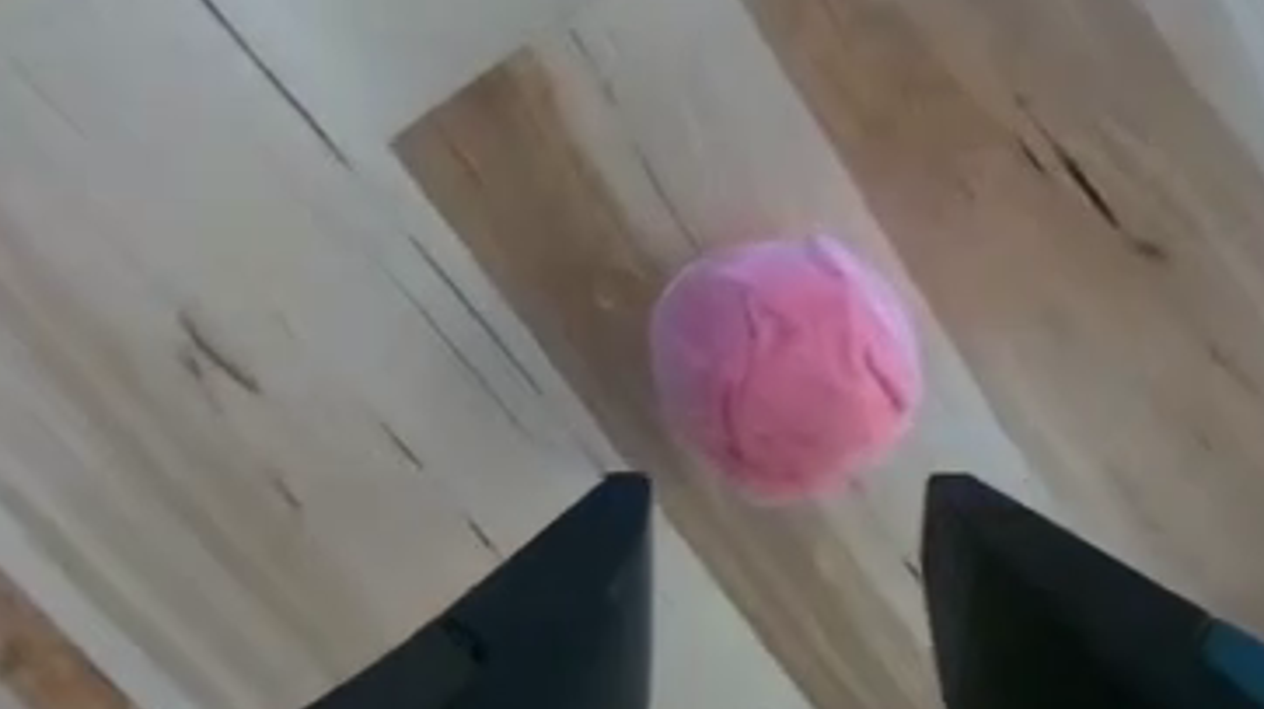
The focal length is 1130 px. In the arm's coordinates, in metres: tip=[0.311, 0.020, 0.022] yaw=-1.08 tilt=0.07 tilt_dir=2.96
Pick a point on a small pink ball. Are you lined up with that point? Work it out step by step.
Small pink ball: at (787, 371)
Spot straight below the gripper: (807, 456)
Gap right in the picture ≈ -0.002 m
Gap up in the picture ≈ 0.009 m
Picture right, in the arm's axes = (cos(yaw), sin(yaw)) = (cos(-1.08), sin(-1.08)) = (0.471, -0.882)
Picture up, in the arm's axes = (-sin(yaw), cos(yaw)) = (0.882, 0.471)
Move = gap right * picture right + gap up * picture up = -0.002 * (0.471, -0.882) + 0.009 * (0.882, 0.471) = (0.007, 0.006) m
New position = tip + move = (0.311, 0.020) + (0.007, 0.006) = (0.318, 0.026) m
Distance to move = sqrt(0.007^2 + 0.006^2) = 0.009 m
Lined up (within 0.02 m)? 0.009 < 0.02, so yes
